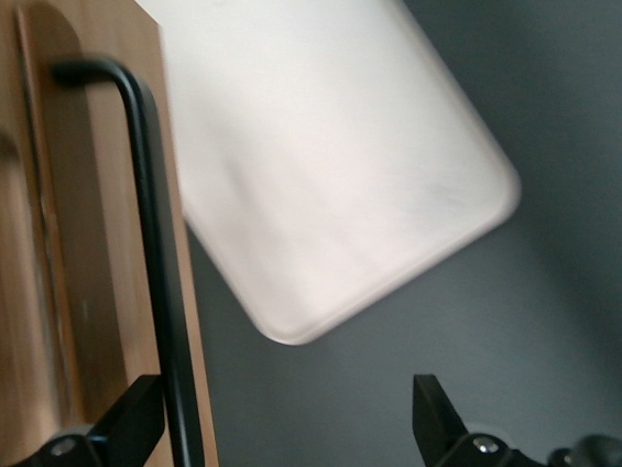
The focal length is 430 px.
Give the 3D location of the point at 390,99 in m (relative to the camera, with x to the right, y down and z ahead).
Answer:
(0.074, -0.125, 0.397)

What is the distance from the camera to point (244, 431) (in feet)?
1.41

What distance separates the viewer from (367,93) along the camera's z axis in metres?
0.40

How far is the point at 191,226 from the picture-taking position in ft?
1.39

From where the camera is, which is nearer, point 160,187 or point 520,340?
point 160,187

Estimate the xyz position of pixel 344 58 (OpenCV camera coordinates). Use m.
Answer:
(0.031, -0.164, 0.399)

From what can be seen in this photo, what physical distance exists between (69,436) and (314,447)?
0.36 metres

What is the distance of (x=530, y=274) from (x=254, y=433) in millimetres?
311

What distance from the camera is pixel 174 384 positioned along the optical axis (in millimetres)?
141

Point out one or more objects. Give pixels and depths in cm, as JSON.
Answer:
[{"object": "long black bar handle", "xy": [155, 249], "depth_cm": 14.2}]

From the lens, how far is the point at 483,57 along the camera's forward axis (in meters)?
0.39

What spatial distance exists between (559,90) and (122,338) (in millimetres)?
407

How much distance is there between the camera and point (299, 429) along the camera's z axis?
1.388 ft

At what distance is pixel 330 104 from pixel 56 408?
33.8cm

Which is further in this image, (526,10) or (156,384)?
(526,10)

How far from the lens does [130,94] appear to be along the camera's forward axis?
144 millimetres

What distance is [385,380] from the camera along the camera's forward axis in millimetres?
412

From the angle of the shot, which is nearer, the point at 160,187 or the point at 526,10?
the point at 160,187
